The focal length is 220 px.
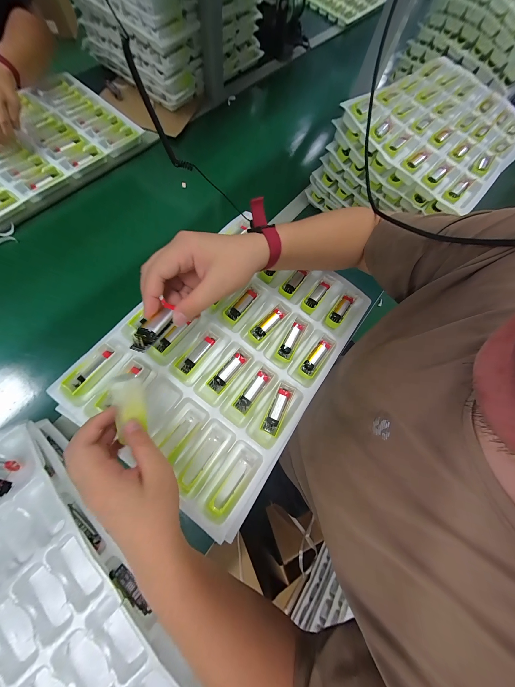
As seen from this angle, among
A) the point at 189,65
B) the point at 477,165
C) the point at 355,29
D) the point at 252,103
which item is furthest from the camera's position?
the point at 355,29

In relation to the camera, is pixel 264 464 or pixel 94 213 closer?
pixel 264 464

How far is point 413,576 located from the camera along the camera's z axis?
15.6cm

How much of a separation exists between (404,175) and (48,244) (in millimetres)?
782

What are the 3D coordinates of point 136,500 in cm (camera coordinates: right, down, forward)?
(-11.0, 14.3, 20.0)

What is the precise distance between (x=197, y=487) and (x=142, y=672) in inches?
7.49

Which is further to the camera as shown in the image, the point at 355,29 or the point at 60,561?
the point at 355,29

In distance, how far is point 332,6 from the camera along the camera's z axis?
40.23 inches

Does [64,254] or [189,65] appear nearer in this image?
[64,254]

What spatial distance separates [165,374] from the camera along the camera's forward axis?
13.08 inches

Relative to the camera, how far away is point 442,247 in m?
0.248

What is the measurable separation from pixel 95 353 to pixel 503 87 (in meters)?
1.158

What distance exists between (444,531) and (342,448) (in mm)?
130

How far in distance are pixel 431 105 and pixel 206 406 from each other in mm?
835

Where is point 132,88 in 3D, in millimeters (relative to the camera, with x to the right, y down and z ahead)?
(-387, -788, 679)

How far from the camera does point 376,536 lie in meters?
0.189

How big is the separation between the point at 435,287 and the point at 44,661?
1.990 feet

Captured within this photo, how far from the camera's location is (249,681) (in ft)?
0.659

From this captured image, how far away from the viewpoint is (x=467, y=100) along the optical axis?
53.5cm

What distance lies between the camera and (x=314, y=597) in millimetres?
590

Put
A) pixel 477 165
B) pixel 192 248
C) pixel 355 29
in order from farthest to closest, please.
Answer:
pixel 355 29, pixel 477 165, pixel 192 248

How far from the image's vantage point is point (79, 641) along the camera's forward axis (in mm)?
267

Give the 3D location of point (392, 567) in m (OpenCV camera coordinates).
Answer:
(0.105, 0.175, 0.171)
